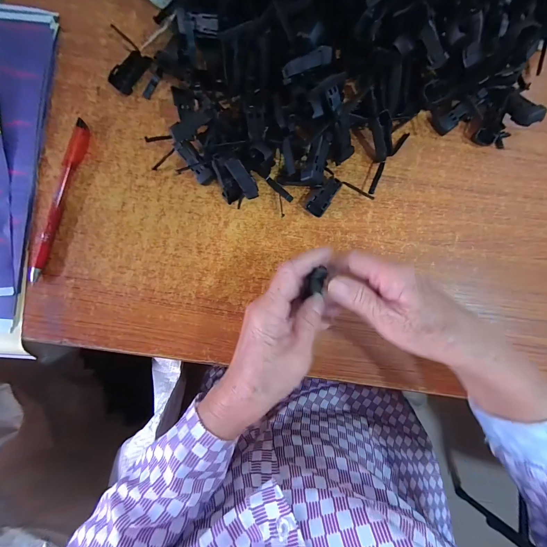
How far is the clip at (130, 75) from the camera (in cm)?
29.1
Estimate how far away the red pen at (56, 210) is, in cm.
28.4
